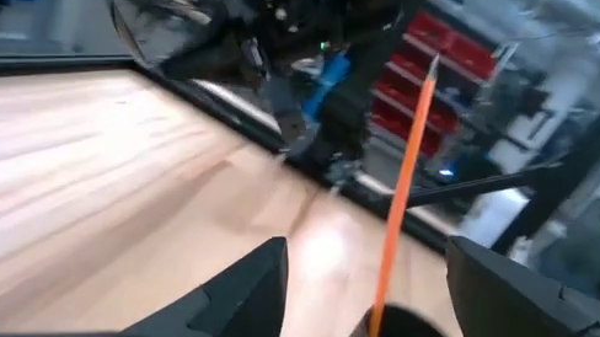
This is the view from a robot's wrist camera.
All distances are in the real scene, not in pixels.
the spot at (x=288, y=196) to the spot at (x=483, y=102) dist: 471.9 centimetres.
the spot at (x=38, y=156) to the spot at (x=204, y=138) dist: 26.4 centimetres.
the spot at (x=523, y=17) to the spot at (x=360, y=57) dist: 463.4 centimetres.
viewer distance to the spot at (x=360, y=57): 60.8 centimetres.
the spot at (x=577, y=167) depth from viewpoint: 62.3 centimetres.
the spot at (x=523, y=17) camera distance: 428.4 centimetres.
